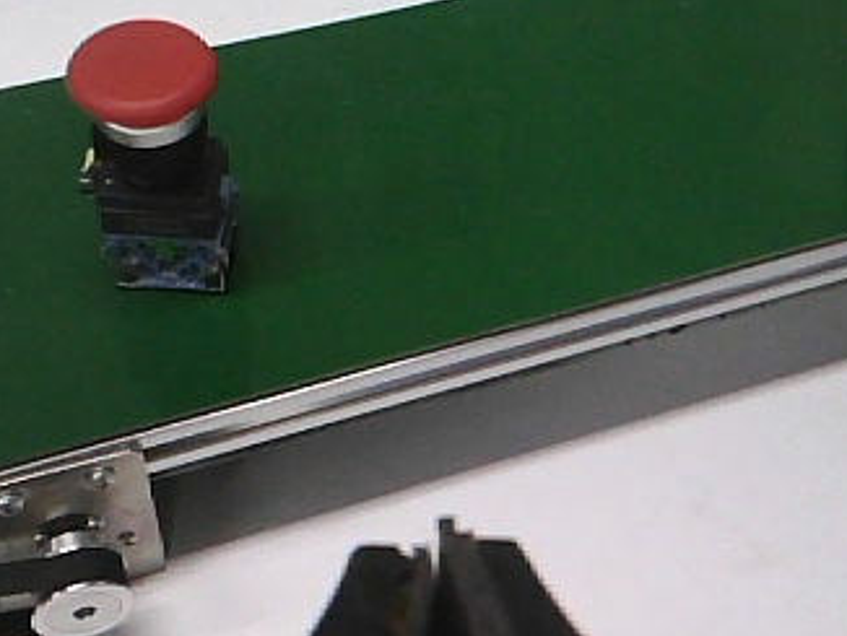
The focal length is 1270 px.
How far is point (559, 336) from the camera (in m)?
0.378
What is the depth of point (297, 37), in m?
0.448
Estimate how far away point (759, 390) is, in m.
0.440
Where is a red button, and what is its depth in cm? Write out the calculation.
Position in the image: (141, 73)
Edges: (68, 75), (216, 75)
Span in the image = 216 − 68 = 148 px
Real span ≈ 3.6 cm
Distance = focal length × real span / span in the image = 1270 × 3.6 / 148 = 30.9 cm
